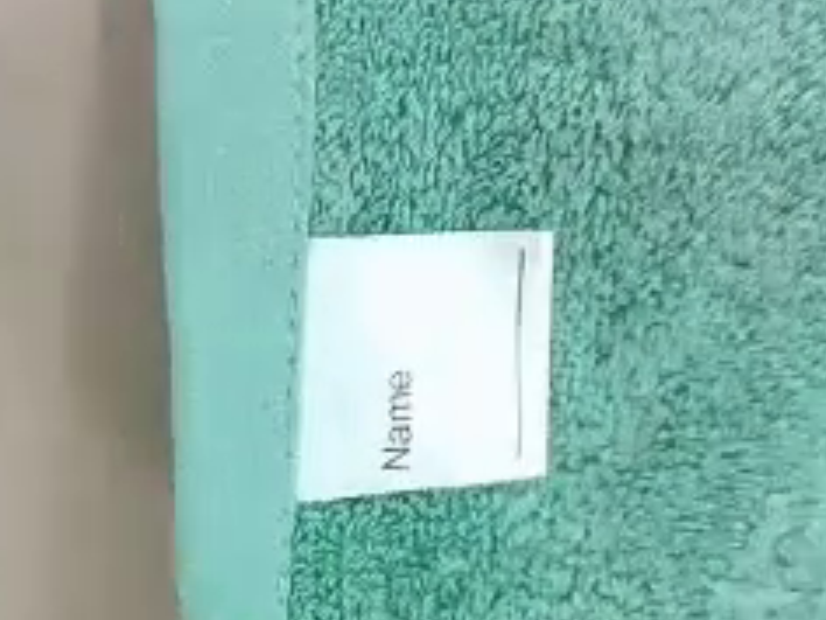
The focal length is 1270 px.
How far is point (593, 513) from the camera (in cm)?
16.0
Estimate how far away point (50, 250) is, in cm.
14.8
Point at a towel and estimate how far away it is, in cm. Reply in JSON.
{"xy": [792, 68], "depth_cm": 14.4}
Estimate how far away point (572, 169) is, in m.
0.147
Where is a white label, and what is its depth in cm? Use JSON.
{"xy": [425, 366], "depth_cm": 15.2}
